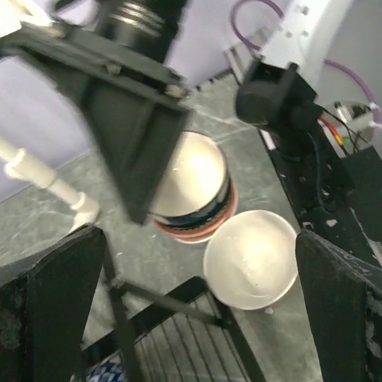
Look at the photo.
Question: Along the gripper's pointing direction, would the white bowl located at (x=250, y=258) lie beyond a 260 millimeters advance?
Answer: nope

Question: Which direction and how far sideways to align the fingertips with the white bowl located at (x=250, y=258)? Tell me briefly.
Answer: It's 54 millimeters right.

